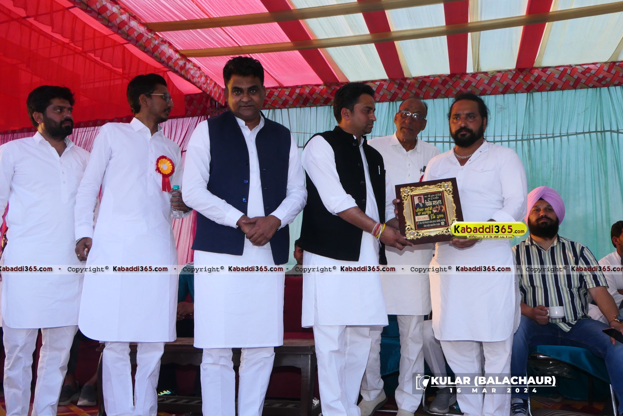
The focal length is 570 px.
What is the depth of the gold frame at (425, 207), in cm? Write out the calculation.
Opposite edges: (398, 215), (461, 208)
True size: about 28.1 cm
Apparent size = sqrt((461 - 398)^2 + (215 - 208)^2) = 63 px
Depth = focal length * true size / apparent size = 570 * 28.1 / 63 = 254.2 cm
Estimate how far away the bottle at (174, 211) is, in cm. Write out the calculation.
Opposite edges: (176, 185), (179, 218)
True size: about 16.3 cm
Apparent size = sqrt((179 - 176)^2 + (218 - 185)^2) = 33 px
Depth = focal length * true size / apparent size = 570 * 16.3 / 33 = 281.5 cm
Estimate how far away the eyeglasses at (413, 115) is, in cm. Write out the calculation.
Opposite edges: (397, 113), (421, 116)
True size: about 13.3 cm
Apparent size = sqrt((421 - 397)^2 + (116 - 113)^2) = 24 px
Depth = focal length * true size / apparent size = 570 * 13.3 / 24 = 315.9 cm
